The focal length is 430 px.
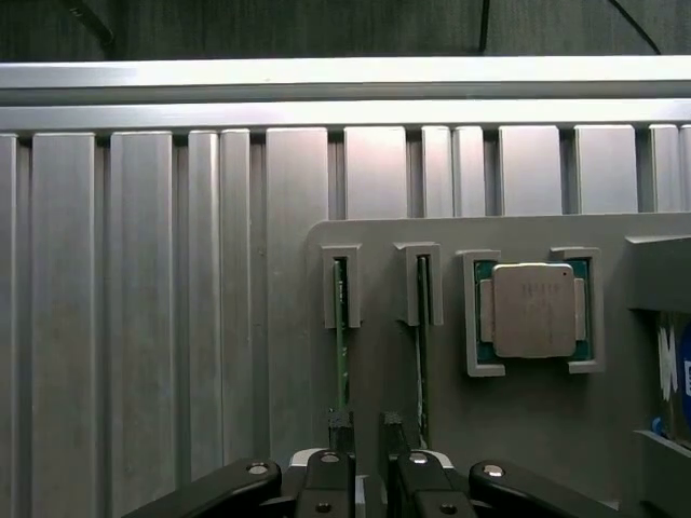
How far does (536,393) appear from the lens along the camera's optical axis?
0.677 feet

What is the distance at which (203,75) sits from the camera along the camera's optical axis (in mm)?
218

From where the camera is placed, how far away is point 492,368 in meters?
0.195

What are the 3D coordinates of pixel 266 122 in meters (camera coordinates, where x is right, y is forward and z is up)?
(-0.040, 0.218, 0.073)

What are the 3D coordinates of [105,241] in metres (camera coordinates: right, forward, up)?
(-0.122, 0.216, 0.012)

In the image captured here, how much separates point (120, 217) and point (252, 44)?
1.016 meters

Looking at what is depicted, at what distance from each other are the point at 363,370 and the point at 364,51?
3.482 ft

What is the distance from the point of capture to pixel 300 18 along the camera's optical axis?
1081mm

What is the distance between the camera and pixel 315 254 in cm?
21.0

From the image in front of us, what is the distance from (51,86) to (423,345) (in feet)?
0.746

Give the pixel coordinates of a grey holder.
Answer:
(507, 432)

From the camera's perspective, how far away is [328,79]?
21.9 cm

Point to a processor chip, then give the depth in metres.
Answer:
[532, 311], 0.194 metres

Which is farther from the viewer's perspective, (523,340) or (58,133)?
(58,133)

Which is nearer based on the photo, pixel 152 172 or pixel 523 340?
pixel 523 340

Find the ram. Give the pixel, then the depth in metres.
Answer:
(340, 345), 0.183 metres

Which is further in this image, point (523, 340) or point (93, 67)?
point (93, 67)

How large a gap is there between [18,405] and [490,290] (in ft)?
0.783

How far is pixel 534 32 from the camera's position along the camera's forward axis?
43.53 inches

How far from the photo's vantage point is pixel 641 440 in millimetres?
206
